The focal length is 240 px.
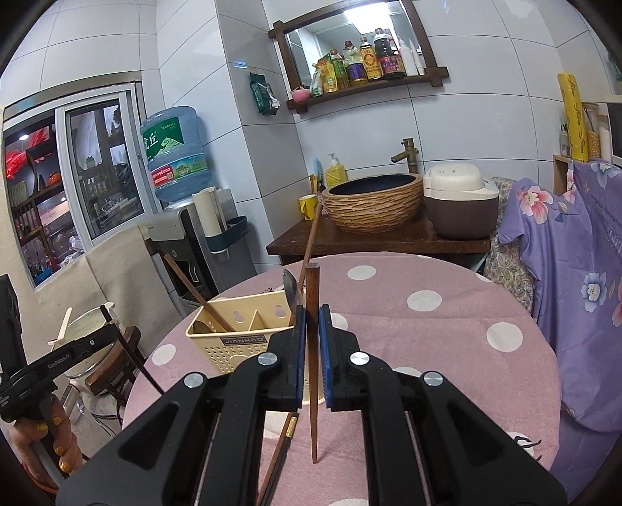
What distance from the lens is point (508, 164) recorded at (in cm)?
74.2

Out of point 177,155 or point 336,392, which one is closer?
point 336,392

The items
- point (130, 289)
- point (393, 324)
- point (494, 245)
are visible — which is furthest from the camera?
point (130, 289)

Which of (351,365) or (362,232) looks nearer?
(351,365)

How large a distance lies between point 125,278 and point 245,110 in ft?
2.88

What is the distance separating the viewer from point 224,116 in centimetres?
80.9

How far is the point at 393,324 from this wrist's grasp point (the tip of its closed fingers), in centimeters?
31.2

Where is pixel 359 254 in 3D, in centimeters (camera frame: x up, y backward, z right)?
(-0.9, -66.8, 13.4)

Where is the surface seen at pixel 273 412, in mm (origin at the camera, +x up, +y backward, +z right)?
(-227, -280, -55)

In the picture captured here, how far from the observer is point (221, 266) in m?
0.93

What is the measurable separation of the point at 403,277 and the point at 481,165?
2.510ft

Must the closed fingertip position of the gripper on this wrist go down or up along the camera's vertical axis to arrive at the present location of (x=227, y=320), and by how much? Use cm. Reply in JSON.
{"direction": "down", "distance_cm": 5.9}

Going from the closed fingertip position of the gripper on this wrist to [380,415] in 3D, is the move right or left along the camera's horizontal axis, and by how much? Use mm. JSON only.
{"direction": "right", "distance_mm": 16}

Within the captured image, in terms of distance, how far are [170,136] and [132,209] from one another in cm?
43.8

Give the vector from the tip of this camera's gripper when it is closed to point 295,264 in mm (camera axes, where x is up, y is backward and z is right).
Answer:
(-2, -579, -49)

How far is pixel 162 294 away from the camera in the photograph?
38.76 inches

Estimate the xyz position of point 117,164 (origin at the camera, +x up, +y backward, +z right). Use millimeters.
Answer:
(423, -820, -948)

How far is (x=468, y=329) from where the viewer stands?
31.9cm

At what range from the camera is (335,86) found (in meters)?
0.86

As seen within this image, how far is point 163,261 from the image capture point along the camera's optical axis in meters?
0.97

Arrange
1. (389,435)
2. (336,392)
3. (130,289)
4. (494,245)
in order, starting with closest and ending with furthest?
(389,435) → (336,392) → (494,245) → (130,289)

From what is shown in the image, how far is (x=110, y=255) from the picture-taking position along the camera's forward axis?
0.76 meters

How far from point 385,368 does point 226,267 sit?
967 mm

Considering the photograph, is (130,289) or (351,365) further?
(130,289)

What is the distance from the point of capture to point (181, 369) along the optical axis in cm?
38.4

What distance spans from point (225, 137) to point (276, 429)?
97.6 cm

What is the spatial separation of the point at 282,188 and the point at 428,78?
0.81 m
